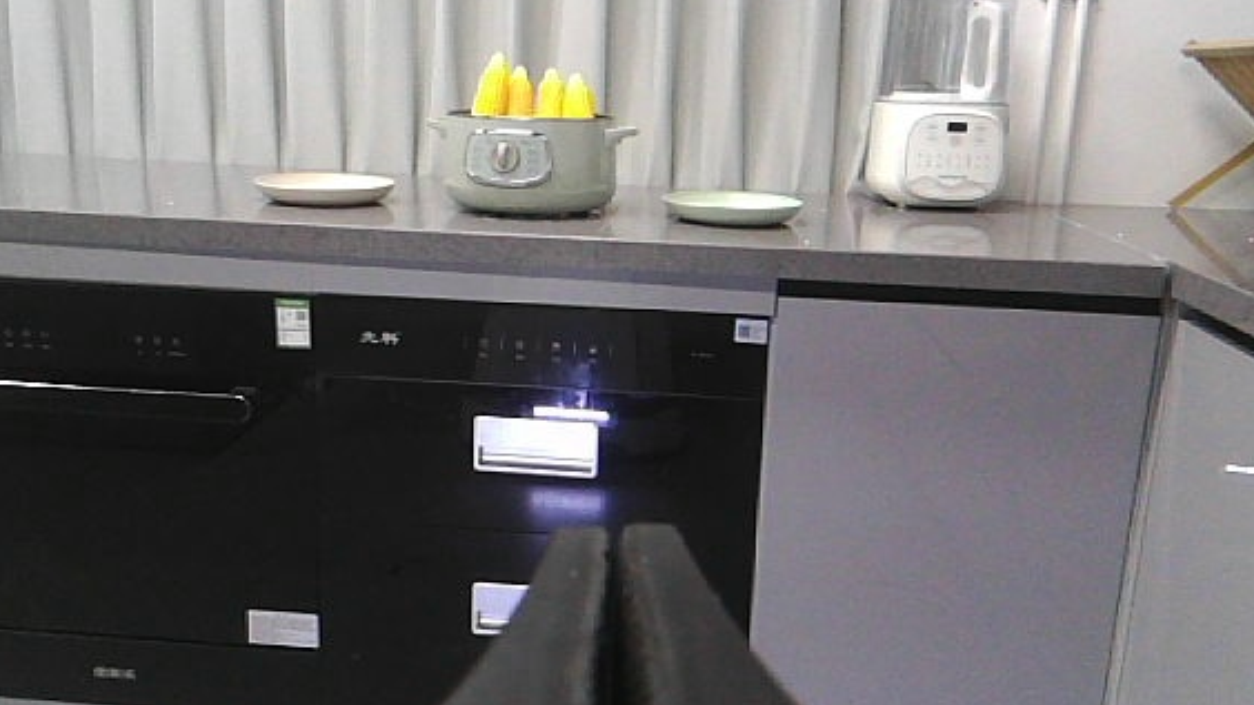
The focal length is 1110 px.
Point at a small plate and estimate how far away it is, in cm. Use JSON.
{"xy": [710, 205], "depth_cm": 158.6}
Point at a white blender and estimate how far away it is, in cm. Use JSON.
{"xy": [941, 110], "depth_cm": 170.3}
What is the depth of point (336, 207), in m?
1.582
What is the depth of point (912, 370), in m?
1.376
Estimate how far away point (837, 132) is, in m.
1.935
